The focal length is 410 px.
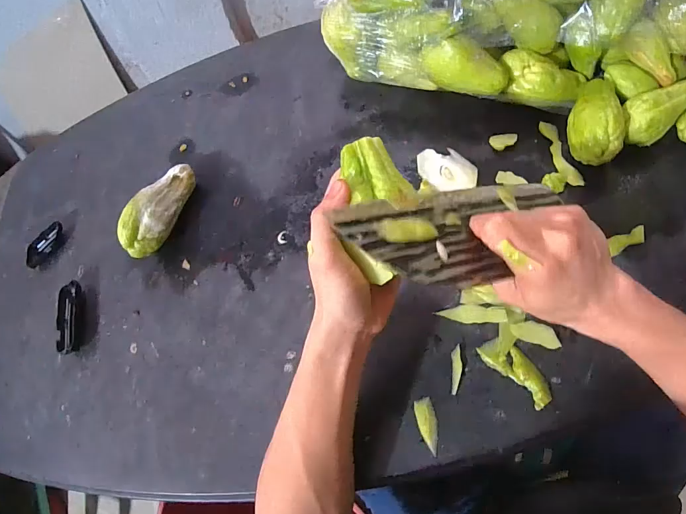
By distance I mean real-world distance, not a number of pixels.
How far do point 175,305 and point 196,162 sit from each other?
0.743ft

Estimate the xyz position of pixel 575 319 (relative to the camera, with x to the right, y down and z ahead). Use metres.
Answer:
(0.167, 0.049, 0.260)

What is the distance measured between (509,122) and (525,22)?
5.41 inches

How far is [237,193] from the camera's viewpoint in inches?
20.95

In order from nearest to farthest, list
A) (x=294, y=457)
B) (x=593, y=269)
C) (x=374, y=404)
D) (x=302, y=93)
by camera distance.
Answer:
1. (x=593, y=269)
2. (x=294, y=457)
3. (x=374, y=404)
4. (x=302, y=93)

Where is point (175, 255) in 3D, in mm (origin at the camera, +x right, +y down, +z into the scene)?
(-232, 0, 522)

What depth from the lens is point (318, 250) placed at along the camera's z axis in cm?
27.4

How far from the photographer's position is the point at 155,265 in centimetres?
52.6

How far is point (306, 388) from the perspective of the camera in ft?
0.999

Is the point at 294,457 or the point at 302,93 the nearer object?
the point at 294,457

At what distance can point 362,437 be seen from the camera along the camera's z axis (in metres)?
0.365

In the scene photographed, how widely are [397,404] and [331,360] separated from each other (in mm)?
105

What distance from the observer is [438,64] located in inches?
17.11

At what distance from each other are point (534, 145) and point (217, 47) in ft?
3.935

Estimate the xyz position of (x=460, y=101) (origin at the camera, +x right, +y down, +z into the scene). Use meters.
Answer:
(0.153, -0.213, 0.509)

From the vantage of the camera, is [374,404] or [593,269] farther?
[374,404]

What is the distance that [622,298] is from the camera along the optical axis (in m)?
0.246

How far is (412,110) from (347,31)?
0.144 m

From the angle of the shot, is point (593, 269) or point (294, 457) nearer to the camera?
point (593, 269)

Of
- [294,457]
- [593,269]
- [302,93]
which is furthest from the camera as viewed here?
[302,93]

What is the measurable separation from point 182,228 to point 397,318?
329mm

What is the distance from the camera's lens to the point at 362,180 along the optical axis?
283 millimetres

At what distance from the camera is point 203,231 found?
523 mm
